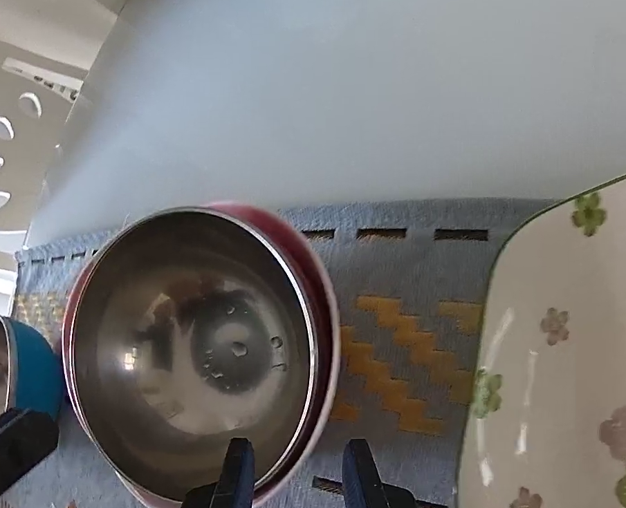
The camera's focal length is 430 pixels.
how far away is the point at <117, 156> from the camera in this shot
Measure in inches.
14.5 inches

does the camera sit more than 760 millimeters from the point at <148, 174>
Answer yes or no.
No

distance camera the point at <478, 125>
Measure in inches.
8.2 inches

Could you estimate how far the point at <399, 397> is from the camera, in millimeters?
179 millimeters

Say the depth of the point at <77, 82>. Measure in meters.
0.608 meters

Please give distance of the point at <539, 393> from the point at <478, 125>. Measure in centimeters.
13.9 centimeters

